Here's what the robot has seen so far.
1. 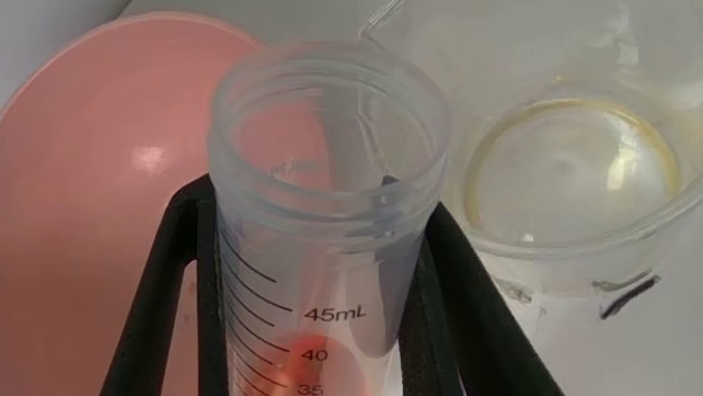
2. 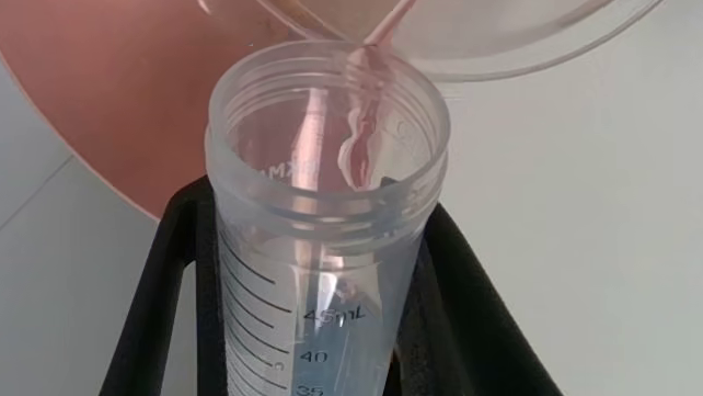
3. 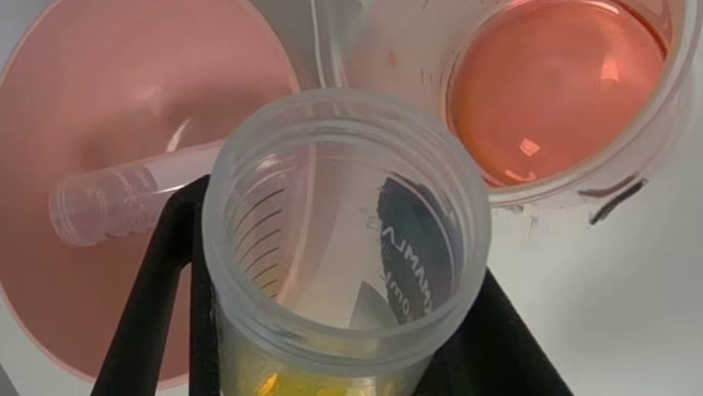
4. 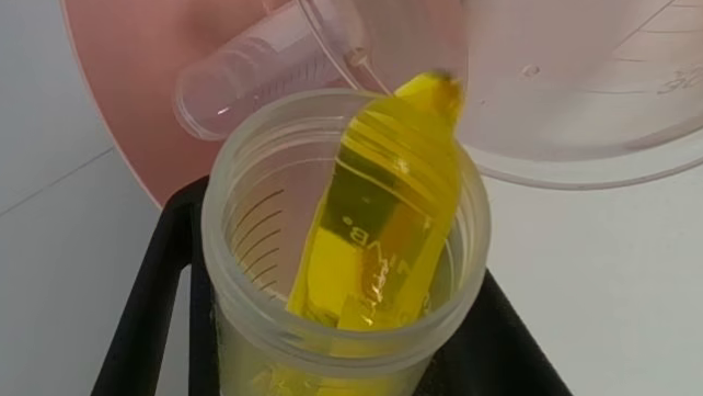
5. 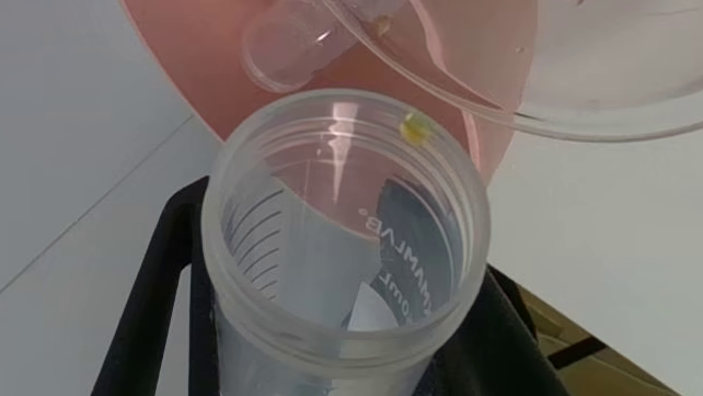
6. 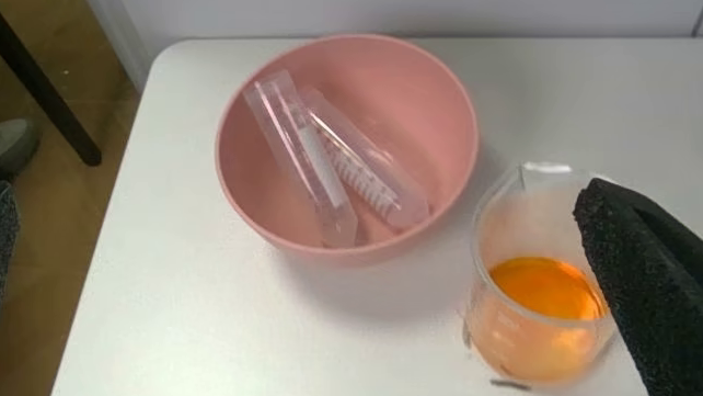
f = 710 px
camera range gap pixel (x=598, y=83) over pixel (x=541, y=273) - 0.07 m.
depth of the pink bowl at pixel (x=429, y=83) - 0.44 m.
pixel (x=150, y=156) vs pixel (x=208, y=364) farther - Pixel (x=150, y=156).
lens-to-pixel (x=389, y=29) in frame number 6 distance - 0.53 m.
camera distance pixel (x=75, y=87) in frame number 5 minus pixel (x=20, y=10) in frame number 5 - 0.05 m.
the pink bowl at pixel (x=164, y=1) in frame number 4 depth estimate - 0.26 m.
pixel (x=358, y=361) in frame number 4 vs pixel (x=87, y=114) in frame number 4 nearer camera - Pixel (x=358, y=361) in frame number 4.
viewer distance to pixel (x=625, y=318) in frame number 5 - 0.34 m.
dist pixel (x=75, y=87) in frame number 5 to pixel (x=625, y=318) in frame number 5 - 0.28 m.
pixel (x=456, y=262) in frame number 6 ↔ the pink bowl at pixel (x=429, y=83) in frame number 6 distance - 0.11 m.
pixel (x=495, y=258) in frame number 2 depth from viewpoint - 0.32 m.
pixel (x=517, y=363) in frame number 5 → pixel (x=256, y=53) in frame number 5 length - 0.20 m.
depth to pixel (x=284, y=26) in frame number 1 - 0.31 m.
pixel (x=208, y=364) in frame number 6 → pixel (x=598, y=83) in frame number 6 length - 0.32 m.
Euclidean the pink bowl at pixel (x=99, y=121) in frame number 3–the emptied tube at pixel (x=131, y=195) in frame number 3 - 0.05 m.
